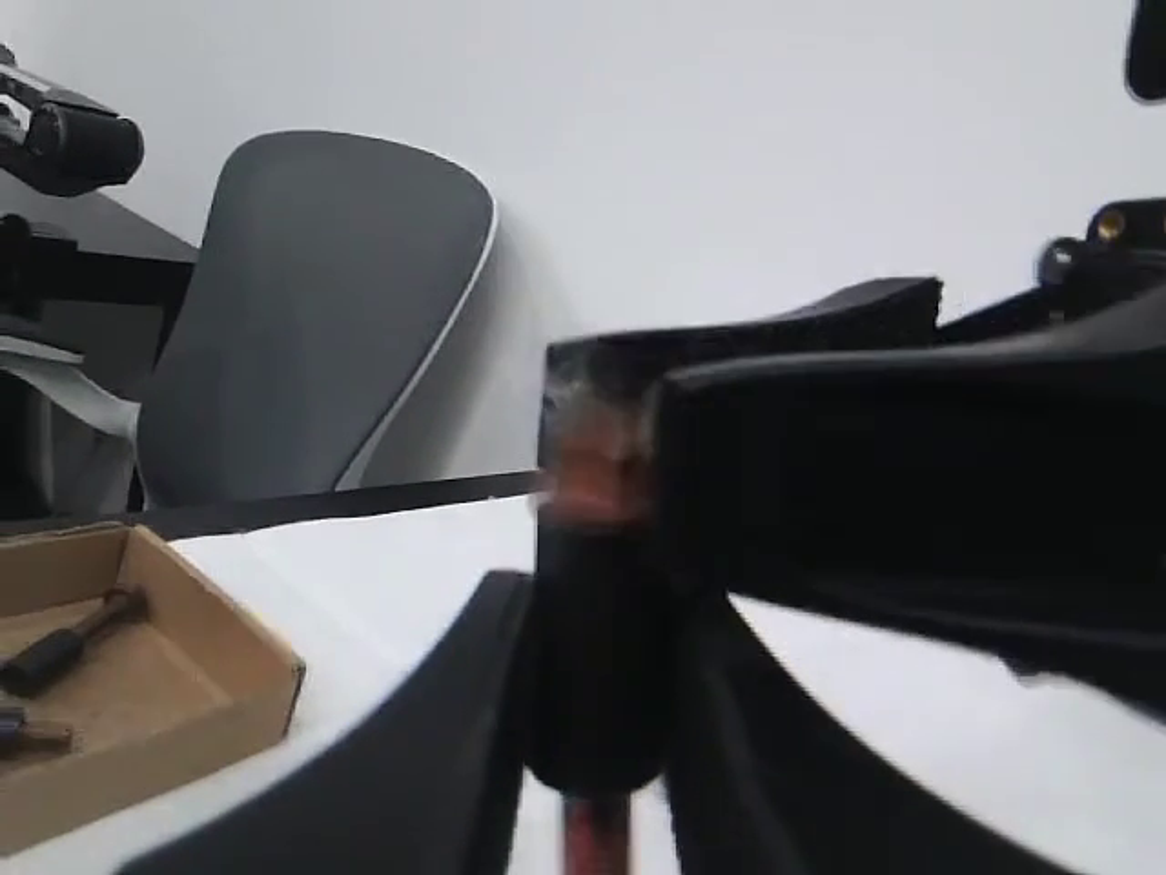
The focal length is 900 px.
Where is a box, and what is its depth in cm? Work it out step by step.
Pixel: (188, 691)
Edge pixels: (50, 689), (297, 689)
Size in the image = 297 - 50 = 247 px
Real size ~ 11.2 cm
Distance from the camera = focal length * real size / size in the image = 900 * 11.2 / 247 = 40.8 cm
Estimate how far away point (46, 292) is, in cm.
116.5
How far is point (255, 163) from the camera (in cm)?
113.4
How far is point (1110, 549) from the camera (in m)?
0.092
